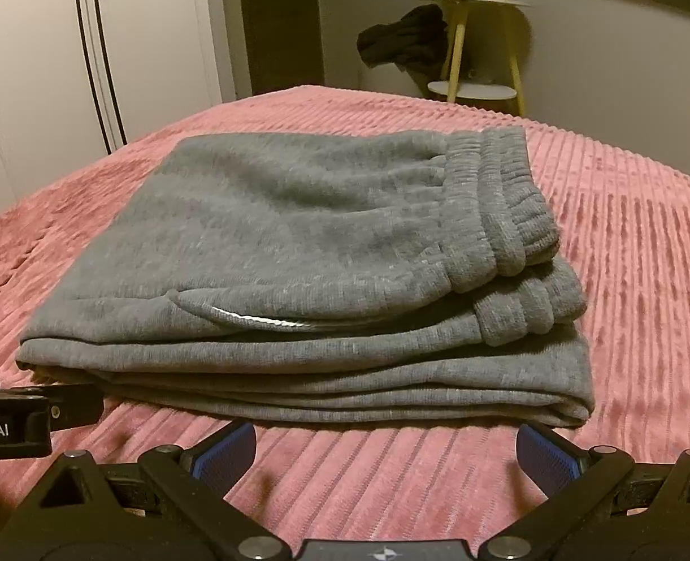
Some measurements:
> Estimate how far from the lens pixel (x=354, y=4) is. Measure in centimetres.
Looks like 205.3 cm.
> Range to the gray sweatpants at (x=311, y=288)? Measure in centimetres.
Depth: 17.1 cm.
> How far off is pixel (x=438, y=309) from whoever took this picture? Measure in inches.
Around 6.8 in.
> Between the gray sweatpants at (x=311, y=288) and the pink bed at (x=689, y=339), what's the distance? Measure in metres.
My estimate is 0.215 m.
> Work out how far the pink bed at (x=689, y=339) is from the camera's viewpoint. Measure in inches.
Roughly 7.1 in.
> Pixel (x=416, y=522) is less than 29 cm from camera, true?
yes
